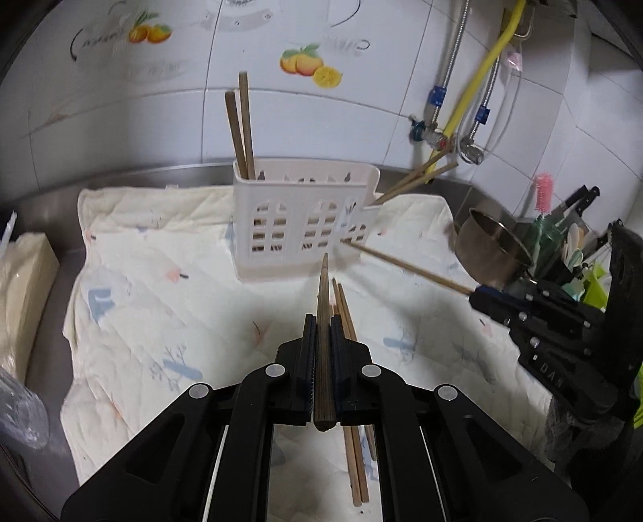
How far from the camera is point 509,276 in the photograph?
38.6 centimetres

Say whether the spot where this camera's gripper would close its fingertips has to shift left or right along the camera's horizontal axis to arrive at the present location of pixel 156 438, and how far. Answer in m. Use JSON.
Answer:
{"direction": "left", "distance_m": 0.043}

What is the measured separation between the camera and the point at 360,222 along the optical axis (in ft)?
1.065

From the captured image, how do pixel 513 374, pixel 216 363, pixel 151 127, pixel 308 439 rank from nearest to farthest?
pixel 308 439, pixel 216 363, pixel 151 127, pixel 513 374

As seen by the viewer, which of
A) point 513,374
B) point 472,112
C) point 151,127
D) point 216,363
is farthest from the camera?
point 472,112

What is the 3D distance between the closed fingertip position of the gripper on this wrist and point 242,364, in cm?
14.9

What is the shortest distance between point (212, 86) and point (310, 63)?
143 millimetres

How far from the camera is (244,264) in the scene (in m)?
0.296

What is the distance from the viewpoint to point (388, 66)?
308 millimetres

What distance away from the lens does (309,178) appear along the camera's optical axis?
311 millimetres

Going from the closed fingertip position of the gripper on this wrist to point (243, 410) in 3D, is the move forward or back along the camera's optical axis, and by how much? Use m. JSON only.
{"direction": "back", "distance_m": 0.077}

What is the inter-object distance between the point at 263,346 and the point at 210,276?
122 mm

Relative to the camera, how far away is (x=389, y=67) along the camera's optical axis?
0.311 m

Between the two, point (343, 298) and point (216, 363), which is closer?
point (216, 363)

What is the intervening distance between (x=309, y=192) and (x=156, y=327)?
230mm

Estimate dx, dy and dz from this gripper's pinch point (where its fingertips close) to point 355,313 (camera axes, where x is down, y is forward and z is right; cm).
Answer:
(3.5, 18.3, 4.1)

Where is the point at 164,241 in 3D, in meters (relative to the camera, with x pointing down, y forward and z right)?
(-0.027, 0.311, -0.234)

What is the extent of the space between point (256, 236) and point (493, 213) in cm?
57.6

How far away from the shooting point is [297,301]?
0.309 m

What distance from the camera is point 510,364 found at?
0.283m

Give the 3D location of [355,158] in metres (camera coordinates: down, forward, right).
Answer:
(-0.185, 0.423, 0.058)

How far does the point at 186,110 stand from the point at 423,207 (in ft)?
1.629

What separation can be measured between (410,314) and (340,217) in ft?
0.549

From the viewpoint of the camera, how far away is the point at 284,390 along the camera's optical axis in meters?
0.069

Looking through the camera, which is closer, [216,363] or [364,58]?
[216,363]

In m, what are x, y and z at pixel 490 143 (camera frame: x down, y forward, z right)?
(-0.310, 0.495, 0.445)

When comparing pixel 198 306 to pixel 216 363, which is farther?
pixel 198 306
